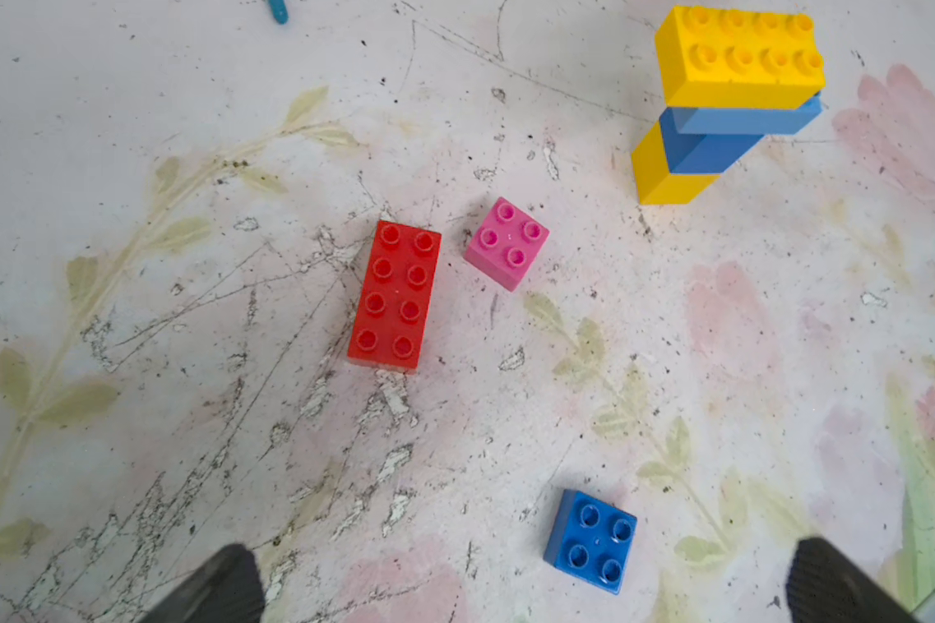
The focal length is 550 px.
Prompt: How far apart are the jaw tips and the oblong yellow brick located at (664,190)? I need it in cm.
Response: ~24.5 centimeters

